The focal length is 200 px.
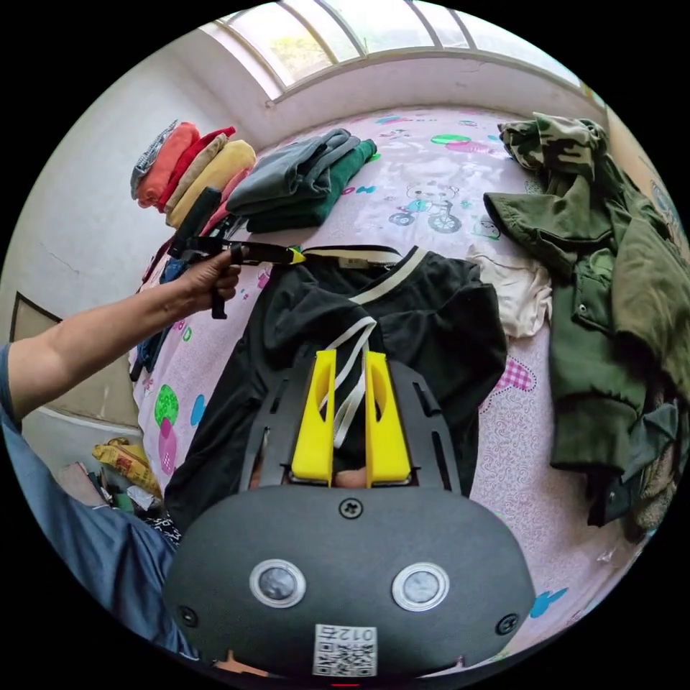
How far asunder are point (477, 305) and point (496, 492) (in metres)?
0.229

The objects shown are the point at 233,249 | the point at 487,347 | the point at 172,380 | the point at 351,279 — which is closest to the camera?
the point at 487,347

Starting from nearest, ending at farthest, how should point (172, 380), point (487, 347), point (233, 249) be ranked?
point (487, 347) < point (233, 249) < point (172, 380)

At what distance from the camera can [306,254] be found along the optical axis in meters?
0.379

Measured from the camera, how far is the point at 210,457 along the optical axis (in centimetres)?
32.7

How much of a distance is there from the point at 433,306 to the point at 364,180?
1.559 feet

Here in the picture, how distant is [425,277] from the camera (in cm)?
27.6

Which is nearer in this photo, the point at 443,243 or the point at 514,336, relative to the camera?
the point at 514,336

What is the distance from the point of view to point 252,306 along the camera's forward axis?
16.64 inches

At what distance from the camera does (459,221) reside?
0.306 metres

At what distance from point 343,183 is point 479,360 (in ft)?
1.745

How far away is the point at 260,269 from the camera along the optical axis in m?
0.461

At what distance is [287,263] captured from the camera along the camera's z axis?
0.349 meters

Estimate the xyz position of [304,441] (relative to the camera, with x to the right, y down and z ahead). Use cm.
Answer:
(-1.6, 3.2, 6.8)

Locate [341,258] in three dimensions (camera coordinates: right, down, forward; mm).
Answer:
(-12, -172, 348)

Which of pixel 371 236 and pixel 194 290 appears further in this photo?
pixel 371 236

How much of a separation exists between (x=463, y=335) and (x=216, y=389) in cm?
45.5

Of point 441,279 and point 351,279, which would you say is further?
point 351,279

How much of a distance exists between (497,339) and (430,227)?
26.8 cm

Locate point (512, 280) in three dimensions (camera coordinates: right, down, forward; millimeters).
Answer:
(248, -107, 231)

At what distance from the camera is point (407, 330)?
0.880 ft

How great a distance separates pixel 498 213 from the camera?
9.37 inches

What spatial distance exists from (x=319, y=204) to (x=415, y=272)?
0.990 ft
